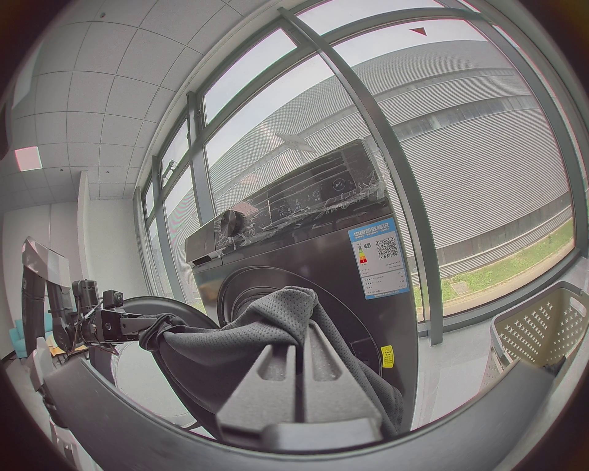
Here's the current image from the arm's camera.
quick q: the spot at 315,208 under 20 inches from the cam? Yep.
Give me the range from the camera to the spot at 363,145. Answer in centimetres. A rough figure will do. The camera is 20 centimetres from the spot at 363,145.
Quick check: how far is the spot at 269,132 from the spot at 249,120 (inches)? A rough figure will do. It's about 12 inches.
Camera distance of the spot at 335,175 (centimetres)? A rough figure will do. That's 22 centimetres.
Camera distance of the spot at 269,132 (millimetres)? It's 1053 millimetres away.
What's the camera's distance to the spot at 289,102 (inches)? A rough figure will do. Roughly 37 inches.
